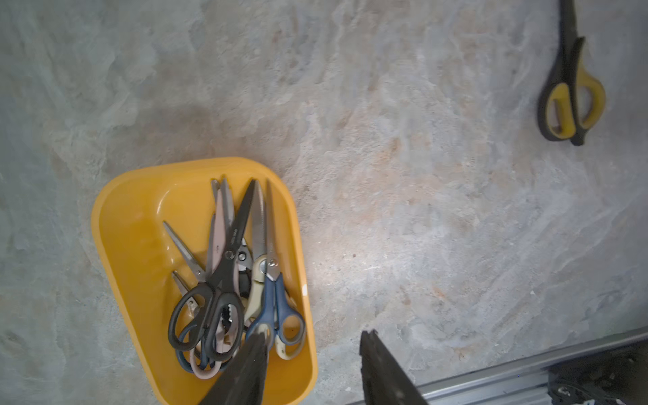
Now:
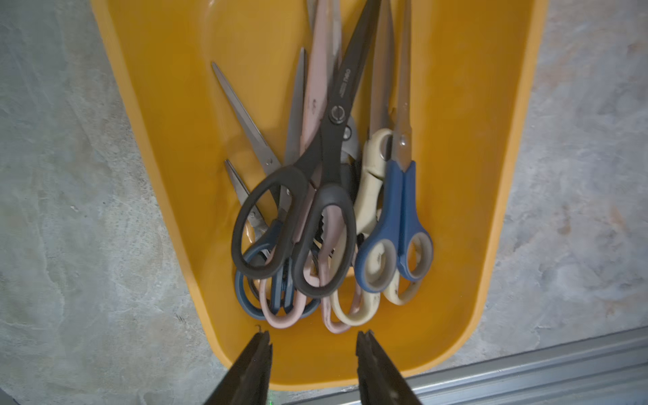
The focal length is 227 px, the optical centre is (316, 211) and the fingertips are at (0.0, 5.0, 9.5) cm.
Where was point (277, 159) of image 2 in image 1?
[203, 270]
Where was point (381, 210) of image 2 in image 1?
[263, 303]
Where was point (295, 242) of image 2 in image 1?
[206, 327]
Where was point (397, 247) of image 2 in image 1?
[273, 326]
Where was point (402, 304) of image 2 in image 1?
[289, 359]
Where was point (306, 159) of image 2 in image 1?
[214, 278]
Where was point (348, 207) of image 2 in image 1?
[238, 305]
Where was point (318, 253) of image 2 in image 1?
[229, 329]
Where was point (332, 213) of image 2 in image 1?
[232, 307]
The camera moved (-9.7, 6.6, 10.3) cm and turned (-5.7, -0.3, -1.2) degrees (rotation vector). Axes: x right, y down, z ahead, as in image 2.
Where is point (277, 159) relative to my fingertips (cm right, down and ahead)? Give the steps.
In image 1: (203, 270)
Lens distortion: small, but non-square pixels can throw off triangulation
Estimated depth: about 15.2 cm
Right of the camera: about -2.6 cm
Down from the camera: about -3.3 cm
From the fingertips = (right, down, depth) - fingertips = (-2.6, -3.3, 15.2) - (0.0, 5.0, 9.5) = (-2.6, -8.3, 5.7) cm
Between the fingers? no
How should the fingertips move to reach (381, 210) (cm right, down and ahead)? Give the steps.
In image 1: (263, 303)
Lens distortion: small
Without the rotation = (263, 303) rotated by (5.7, 0.3, 1.2) degrees = (264, 276)
Parallax in x = 264 - 381 = -117 px
Pixels from centre = 264 - 316 = -52 px
Depth = (focal length * move right - pixels from centre * move ahead) / parallax = (227 * (-9.7) - (-52) * 10.3) / (-117) = (-2201.9 - (-535.6)) / (-117) = -1666.3 / (-117) = 14.2 cm
Right of the camera = (x - centre x) * depth / focal length = (381 - 316) * 14.2 / 227 = 4.1 cm
Down from the camera = (y - centre y) * depth / focal length = (210 - 211) * 14.2 / 227 = -0.1 cm
From the fingertips = (right, down, depth) - fingertips = (4.1, -0.1, 14.2) - (0.0, 5.0, 9.5) = (4.1, -5.1, 4.7) cm
Between the fingers? no
